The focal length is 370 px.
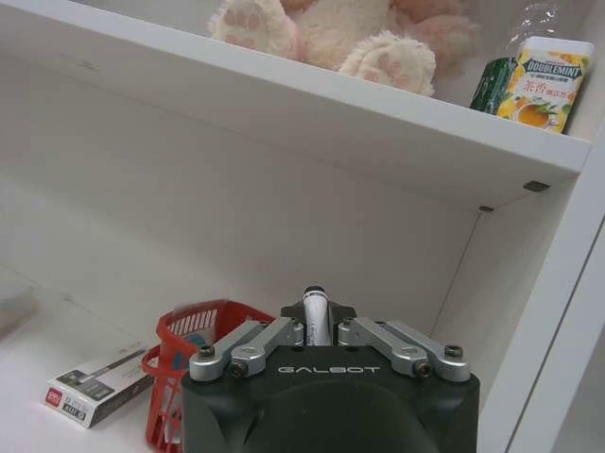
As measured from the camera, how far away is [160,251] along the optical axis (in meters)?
0.54

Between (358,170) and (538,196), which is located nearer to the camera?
(538,196)

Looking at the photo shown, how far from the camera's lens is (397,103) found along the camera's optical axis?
0.23 metres

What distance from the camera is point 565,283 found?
0.659 ft

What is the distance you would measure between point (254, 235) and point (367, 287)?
6.44 inches

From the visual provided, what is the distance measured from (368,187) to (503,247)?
0.20 m

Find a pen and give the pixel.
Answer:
[316, 315]

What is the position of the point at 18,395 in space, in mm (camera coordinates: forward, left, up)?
(347, 265, -157)

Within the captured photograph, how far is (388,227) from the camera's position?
460mm

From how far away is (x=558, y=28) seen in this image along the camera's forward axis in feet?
0.97

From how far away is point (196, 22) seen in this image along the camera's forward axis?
1.777 feet

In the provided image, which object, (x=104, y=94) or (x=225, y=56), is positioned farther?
(x=104, y=94)

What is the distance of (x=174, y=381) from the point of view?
325 millimetres

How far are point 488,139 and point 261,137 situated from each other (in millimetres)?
314

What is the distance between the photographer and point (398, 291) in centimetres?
45.4

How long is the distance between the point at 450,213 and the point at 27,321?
549 millimetres

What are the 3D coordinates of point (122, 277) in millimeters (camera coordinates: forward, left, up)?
(549, 262, -72)

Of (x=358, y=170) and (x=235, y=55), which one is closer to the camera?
(x=235, y=55)
